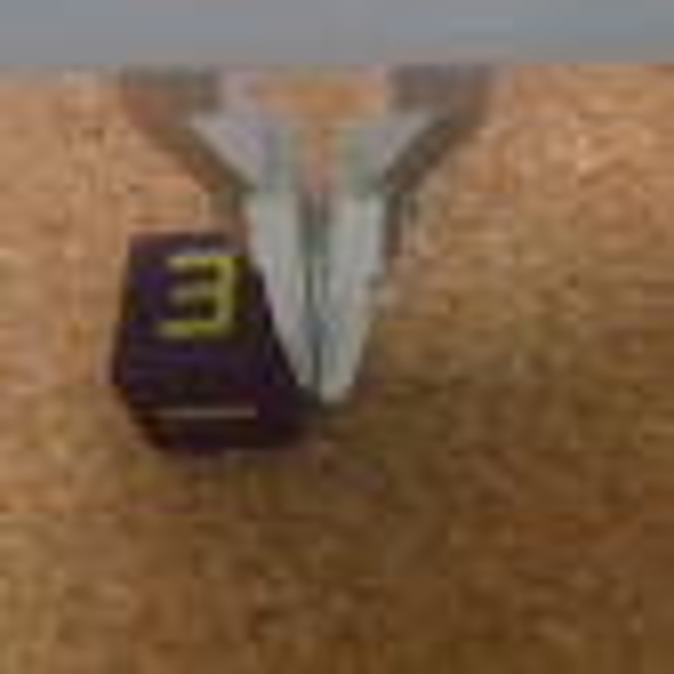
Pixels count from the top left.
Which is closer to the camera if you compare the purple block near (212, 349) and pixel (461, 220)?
The purple block near (212, 349), it seems.
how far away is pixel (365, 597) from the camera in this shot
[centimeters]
Roughly 17.2 cm from the viewpoint.
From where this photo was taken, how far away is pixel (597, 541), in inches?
That's 6.9 in.
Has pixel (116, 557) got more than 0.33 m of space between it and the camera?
No.
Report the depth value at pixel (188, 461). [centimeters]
Pixel (188, 461) sits about 19.1 cm away.
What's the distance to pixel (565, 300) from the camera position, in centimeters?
20.7 cm or so.
